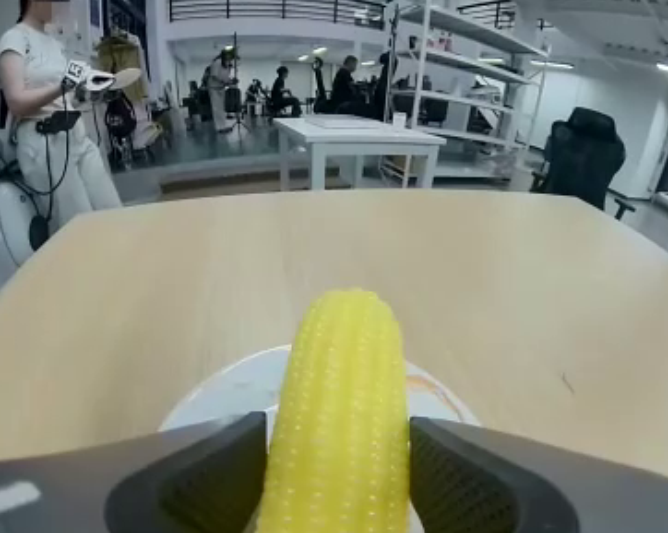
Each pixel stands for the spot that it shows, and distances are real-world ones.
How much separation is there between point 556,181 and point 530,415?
206.3 cm

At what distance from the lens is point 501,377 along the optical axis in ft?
0.511

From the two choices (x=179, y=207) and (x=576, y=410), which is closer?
(x=576, y=410)

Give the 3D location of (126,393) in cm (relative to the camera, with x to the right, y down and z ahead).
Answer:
(-12.7, 7.6, 13.7)

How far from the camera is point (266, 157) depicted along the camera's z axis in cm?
290.3

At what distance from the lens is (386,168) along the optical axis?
3.296 metres

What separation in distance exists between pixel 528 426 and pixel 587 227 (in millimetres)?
452

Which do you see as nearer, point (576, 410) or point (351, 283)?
point (576, 410)

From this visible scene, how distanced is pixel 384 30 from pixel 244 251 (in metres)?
9.035

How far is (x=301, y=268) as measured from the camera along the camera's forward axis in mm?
252

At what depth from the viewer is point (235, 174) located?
260.8 centimetres

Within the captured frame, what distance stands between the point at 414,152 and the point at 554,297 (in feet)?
3.192

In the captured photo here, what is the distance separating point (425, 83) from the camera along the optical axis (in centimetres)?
250.7

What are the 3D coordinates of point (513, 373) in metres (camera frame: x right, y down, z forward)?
(0.120, 0.071, 0.157)

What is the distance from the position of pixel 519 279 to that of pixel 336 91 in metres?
4.157

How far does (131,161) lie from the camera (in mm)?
2585

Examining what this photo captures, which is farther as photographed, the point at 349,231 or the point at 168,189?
the point at 168,189

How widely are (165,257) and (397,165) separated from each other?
3.257 meters

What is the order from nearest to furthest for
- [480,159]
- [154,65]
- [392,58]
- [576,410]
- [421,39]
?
[576,410] < [421,39] < [392,58] < [480,159] < [154,65]

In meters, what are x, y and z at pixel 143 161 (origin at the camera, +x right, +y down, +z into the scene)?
(-2.068, -1.156, 2.609)

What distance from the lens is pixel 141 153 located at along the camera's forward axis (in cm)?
260.7

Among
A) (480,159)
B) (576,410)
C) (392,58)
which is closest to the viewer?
(576,410)

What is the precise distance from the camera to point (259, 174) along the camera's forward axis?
2.623m
